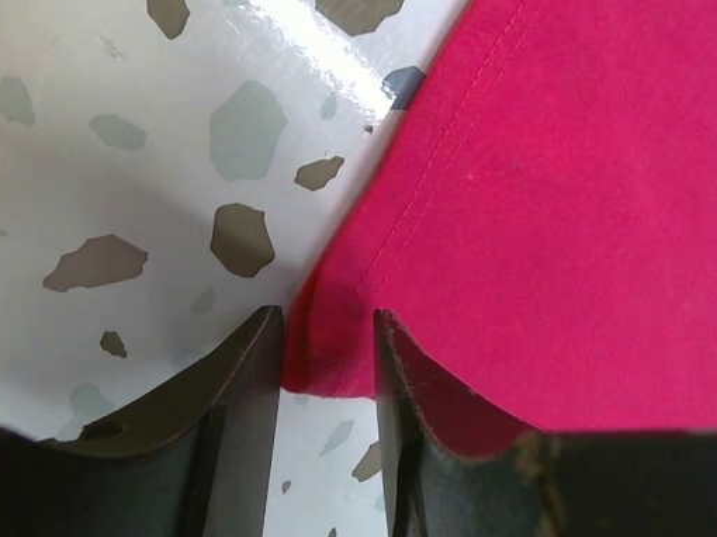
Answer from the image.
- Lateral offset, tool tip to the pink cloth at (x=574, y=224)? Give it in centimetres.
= 8.2 to the right
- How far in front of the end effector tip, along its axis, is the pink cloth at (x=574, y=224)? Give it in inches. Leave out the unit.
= 1.7
